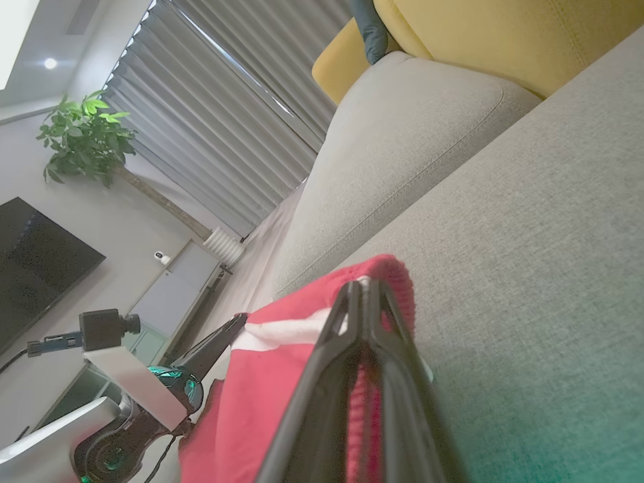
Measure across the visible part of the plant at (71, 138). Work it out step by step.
True size ≈ 77.6 cm
Endpoints: (37, 138), (133, 138)
Apparent size = 133 - 37 = 96 px
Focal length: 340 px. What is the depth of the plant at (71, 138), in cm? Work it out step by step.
Depth = focal length * true size / apparent size = 340 * 77.6 / 96 = 274.8 cm
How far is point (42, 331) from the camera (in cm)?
206.8
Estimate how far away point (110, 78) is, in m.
3.309
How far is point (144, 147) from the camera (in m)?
3.685
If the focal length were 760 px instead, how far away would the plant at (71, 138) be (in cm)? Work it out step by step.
Depth = focal length * true size / apparent size = 760 * 77.6 / 96 = 614.3 cm
